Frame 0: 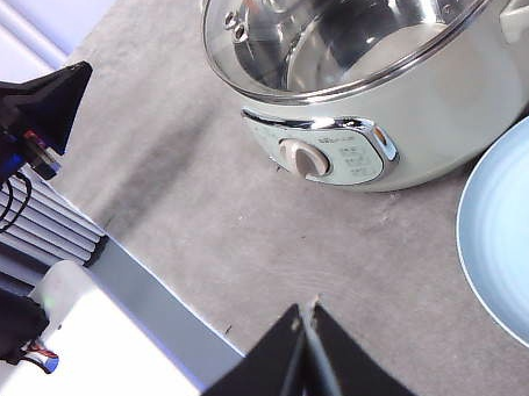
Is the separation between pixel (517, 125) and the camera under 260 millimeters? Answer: no
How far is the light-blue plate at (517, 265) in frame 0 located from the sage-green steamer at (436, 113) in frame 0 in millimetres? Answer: about 116 millimeters
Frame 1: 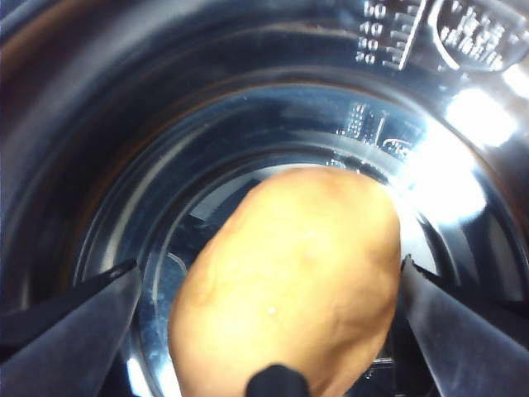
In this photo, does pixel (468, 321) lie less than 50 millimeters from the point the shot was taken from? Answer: no
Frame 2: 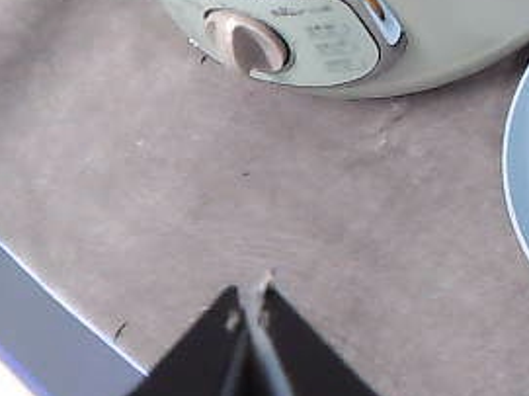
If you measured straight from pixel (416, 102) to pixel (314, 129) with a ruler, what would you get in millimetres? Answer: about 53 millimeters
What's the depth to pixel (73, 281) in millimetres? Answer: about 470 millimeters
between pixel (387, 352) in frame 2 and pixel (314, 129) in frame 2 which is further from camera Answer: pixel (314, 129) in frame 2
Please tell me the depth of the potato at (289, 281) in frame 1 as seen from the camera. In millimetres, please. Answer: about 91 millimeters
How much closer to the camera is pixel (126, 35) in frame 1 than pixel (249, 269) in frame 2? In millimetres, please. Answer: 317 millimeters
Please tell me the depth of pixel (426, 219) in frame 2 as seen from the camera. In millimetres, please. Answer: about 397 millimeters
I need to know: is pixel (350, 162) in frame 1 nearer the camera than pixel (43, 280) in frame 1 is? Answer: no
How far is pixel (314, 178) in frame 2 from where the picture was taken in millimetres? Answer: about 431 millimeters
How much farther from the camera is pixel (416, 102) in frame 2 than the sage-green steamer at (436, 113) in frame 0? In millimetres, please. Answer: 90 millimeters
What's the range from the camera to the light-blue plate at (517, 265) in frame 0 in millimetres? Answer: about 340 millimeters
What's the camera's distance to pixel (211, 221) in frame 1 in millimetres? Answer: about 169 millimeters
